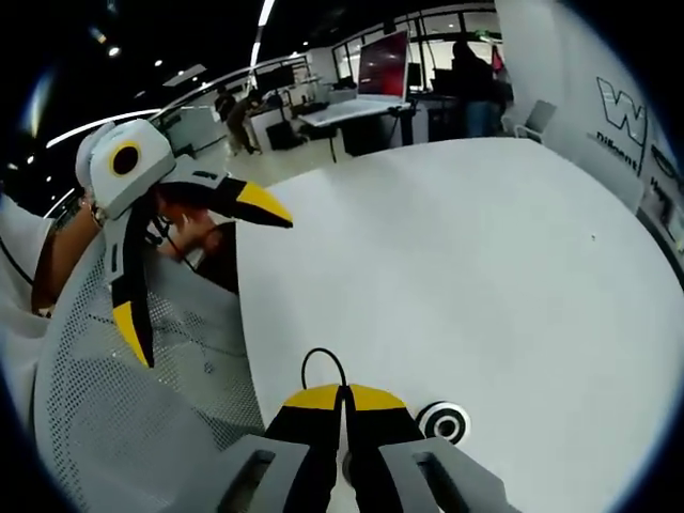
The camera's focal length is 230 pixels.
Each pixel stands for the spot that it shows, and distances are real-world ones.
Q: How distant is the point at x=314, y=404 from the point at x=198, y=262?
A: Around 74.6 centimetres
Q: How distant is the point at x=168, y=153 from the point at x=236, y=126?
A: Around 360.5 centimetres
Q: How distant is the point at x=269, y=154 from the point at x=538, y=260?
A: Around 337.1 centimetres
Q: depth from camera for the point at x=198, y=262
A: Around 64.6 centimetres
